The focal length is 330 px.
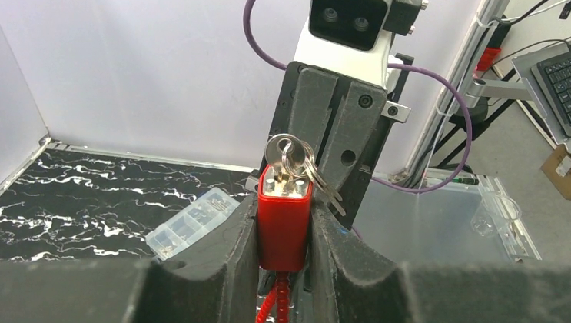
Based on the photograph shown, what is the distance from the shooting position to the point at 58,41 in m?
0.76

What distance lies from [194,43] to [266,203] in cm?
71.4

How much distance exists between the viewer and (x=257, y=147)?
0.92m

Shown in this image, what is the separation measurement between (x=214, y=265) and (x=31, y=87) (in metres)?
1.03

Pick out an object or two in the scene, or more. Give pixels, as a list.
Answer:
- clear box (191,223)

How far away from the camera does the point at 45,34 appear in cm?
75.5

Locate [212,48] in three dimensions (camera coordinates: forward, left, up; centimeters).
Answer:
(74.4, 16.3, 25.1)

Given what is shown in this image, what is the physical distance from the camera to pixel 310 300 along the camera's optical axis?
25.96 inches

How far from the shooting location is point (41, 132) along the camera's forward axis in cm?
92.5

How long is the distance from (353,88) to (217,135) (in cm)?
75.3

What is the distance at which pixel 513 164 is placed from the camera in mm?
2313

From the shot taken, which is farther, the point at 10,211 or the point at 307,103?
the point at 10,211

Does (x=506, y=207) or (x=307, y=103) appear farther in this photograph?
(x=506, y=207)

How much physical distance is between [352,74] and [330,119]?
0.097 feet

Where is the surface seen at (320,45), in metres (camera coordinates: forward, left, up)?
(0.200, -0.021, 0.070)

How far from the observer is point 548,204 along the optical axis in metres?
2.04

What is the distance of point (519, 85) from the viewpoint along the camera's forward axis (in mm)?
757
